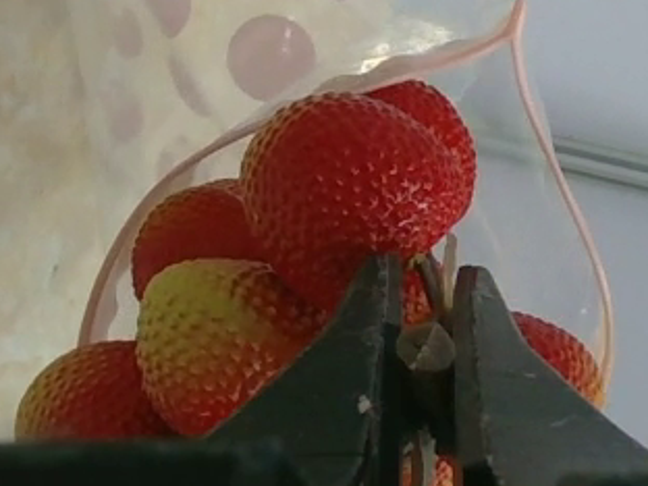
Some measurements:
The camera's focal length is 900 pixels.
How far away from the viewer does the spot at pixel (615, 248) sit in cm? Roughly 87.1cm from the viewpoint.
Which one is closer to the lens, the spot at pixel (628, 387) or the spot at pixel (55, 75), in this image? the spot at pixel (55, 75)
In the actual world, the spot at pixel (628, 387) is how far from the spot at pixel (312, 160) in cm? That's roughly 72.3cm.
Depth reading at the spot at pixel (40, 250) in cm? That's 42.4cm.
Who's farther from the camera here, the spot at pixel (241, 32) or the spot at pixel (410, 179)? I think the spot at pixel (241, 32).
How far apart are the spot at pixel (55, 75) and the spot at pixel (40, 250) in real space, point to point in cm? Just about 8.1cm.
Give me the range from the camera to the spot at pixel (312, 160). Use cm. 15.2cm.
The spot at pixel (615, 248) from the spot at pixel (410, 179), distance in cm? Approximately 77.2cm.
